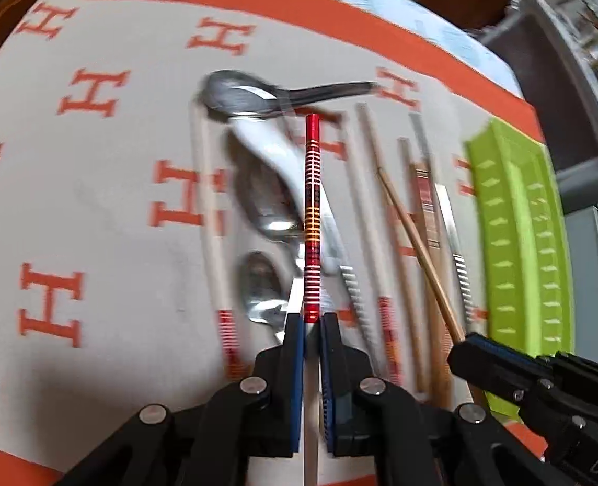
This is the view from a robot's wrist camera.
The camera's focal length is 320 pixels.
Give an estimate of the distance between the slim red-banded white chopstick at (312,223) and the orange-bordered cloth at (98,213).
Answer: Approximately 13.5 centimetres.
Compare the orange-bordered cloth at (98,213) with pixel (272,395): which one is closer to the camera?
Answer: It's pixel (272,395).
Order pixel (367,409) and the slim red-banded white chopstick at (312,223) by distance to the camera: which is closest?
Answer: Pretty sure it's pixel (367,409).
How far is pixel (80,237) from where the picture was taken?
Answer: I'd estimate 16.1 centimetres.
Which is nearer in depth, pixel (379,150) or pixel (290,161)?
Answer: Closer: pixel (290,161)
distance camera pixel (88,214)
Answer: Approximately 16.6 centimetres.
Work out how far pixel (186,327) is from the camera's viewpoint.
Answer: I'd estimate 17.4 centimetres.
